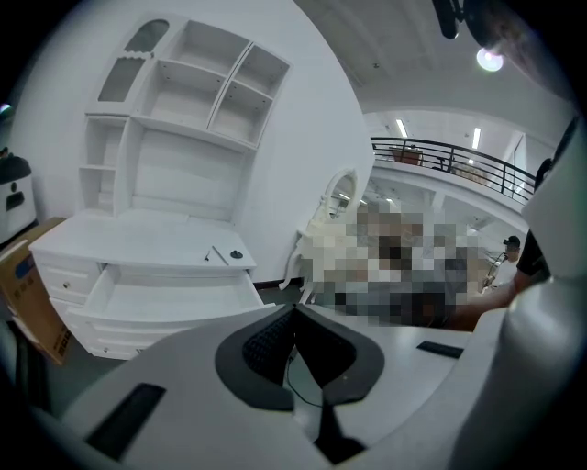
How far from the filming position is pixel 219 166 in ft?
2.654

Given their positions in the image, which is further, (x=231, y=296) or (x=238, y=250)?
(x=238, y=250)

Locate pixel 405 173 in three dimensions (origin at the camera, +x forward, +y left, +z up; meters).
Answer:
(2.923, -3.028, 1.723)

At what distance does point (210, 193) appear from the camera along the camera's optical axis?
84.6 cm

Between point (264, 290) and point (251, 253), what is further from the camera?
point (264, 290)

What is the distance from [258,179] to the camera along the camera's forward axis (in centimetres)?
100.4

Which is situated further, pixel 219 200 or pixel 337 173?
pixel 337 173

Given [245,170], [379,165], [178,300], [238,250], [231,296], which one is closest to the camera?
[178,300]

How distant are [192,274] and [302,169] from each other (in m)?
1.152

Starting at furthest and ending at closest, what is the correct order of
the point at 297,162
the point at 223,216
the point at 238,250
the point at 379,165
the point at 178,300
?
the point at 379,165, the point at 297,162, the point at 223,216, the point at 238,250, the point at 178,300

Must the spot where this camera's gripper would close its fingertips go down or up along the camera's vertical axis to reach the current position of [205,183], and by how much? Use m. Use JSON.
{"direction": "up", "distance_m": 0.414}

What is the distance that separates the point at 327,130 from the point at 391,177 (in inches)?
129.57

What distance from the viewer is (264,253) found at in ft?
4.402

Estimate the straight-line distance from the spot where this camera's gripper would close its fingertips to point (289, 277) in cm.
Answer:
157.3

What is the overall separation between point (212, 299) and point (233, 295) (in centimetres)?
9.1

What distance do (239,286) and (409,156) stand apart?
487.2cm

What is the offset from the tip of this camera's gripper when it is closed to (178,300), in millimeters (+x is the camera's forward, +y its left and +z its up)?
(281, 421, -176)

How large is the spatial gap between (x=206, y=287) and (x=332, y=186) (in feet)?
4.753

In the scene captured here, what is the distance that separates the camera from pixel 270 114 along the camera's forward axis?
2.062 ft

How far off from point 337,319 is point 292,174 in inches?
48.48

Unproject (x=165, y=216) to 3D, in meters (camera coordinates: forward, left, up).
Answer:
(0.658, 0.766, 0.126)

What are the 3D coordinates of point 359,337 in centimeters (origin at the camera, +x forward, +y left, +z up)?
(5.3, -3.1, -4.7)

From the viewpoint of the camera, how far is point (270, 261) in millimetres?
1422

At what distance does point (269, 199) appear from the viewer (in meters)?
1.131

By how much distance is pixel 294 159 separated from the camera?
1.099 m

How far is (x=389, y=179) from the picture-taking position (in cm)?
331.7

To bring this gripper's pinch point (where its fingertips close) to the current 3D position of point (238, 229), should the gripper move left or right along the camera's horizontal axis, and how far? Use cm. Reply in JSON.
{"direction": "left", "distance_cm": 35.0}
